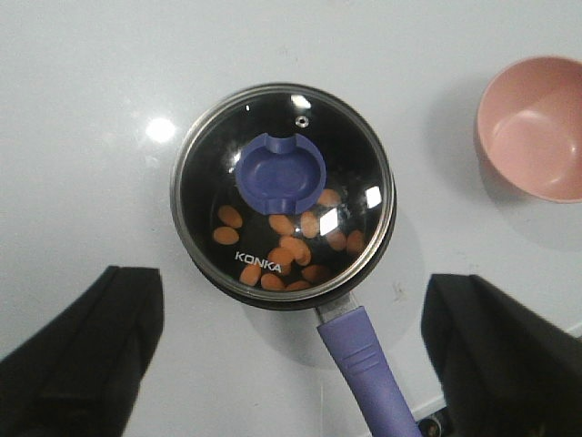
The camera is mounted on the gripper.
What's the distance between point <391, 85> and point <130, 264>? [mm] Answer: approximately 320 mm
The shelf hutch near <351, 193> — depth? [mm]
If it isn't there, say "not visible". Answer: not visible
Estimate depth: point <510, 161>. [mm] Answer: approximately 439 mm
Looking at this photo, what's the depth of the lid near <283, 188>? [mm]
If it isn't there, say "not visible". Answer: approximately 305 mm
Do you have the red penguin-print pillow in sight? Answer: no
